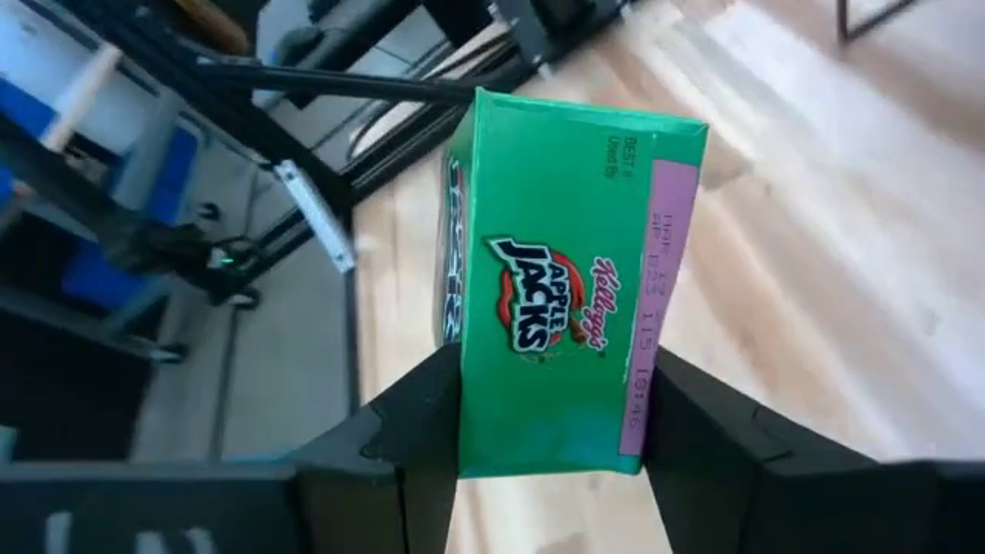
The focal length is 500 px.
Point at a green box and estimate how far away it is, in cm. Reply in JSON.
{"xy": [573, 176], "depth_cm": 8.7}
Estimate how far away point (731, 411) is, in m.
0.072
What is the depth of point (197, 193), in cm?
343.7
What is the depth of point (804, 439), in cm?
6.4
